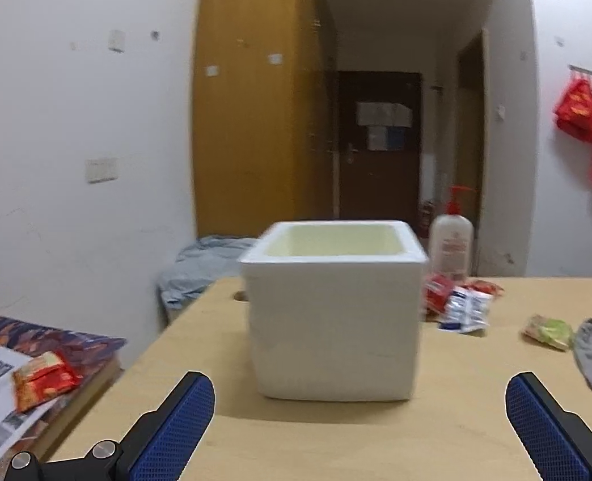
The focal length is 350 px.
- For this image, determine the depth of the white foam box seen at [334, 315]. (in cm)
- 32.1 centimeters
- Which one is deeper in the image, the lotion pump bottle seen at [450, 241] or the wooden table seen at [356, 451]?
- the lotion pump bottle
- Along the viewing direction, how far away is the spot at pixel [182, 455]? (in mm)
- 82 millimeters
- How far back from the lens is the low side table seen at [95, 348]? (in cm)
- 47.7 centimeters
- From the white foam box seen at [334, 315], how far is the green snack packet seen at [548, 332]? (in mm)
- 331 millimeters
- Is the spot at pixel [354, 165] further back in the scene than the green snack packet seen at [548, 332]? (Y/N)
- Y
